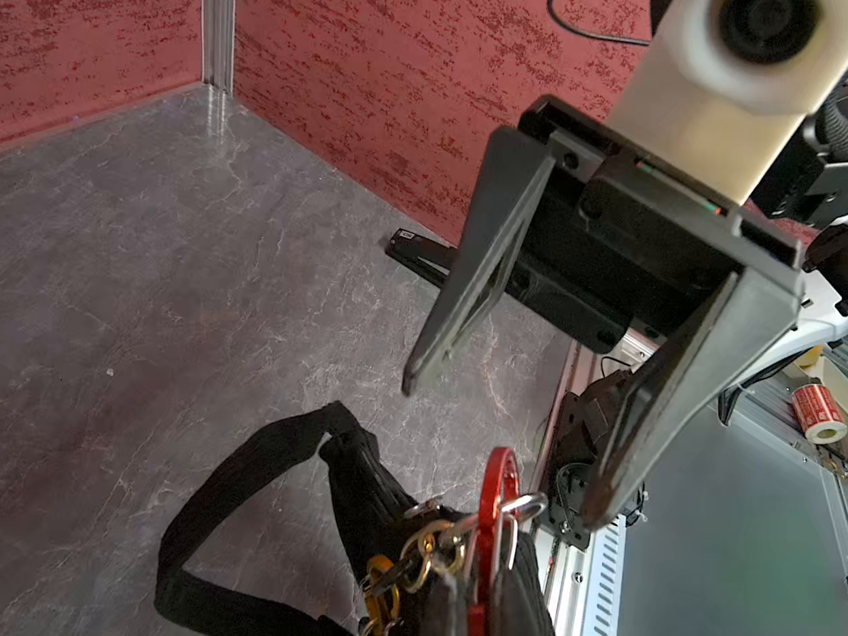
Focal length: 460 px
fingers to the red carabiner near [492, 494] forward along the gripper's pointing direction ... 0.9cm.
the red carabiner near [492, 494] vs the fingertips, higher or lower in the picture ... Higher.
